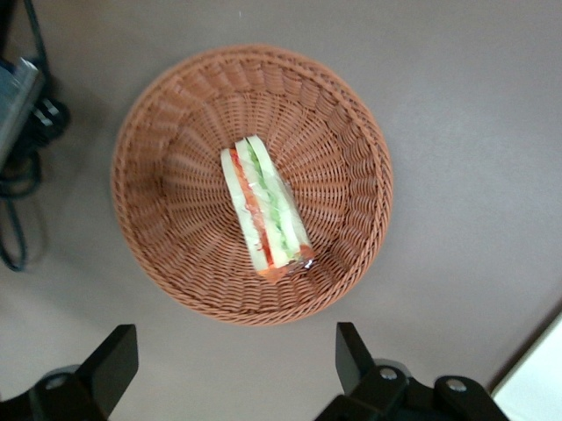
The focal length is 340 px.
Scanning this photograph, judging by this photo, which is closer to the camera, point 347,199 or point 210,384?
point 347,199

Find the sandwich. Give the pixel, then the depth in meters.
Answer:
(264,210), 0.314 meters

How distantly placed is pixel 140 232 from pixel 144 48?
205 mm

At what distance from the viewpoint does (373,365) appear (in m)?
0.114

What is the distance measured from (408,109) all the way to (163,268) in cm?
32.8

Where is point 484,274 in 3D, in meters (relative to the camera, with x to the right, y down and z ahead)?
(0.241, 0.071, 0.407)

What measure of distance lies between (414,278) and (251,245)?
224mm

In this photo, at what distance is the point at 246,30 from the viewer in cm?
36.5

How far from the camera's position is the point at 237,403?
0.473 meters

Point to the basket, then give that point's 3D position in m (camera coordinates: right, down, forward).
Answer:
[176, 254], at (-0.128, 0.048, 0.407)

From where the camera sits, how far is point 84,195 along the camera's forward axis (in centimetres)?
41.9

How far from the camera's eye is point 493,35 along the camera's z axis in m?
0.349

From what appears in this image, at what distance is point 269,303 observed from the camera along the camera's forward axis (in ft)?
1.295

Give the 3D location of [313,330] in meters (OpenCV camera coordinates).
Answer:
(0.039, 0.149, 0.439)

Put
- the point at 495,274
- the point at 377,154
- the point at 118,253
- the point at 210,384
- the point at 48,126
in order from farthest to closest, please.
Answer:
the point at 210,384 > the point at 118,253 > the point at 495,274 > the point at 48,126 > the point at 377,154

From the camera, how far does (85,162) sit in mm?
410

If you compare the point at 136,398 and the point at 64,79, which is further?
the point at 136,398

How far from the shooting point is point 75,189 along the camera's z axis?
1.373ft

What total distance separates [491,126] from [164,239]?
1.278 ft
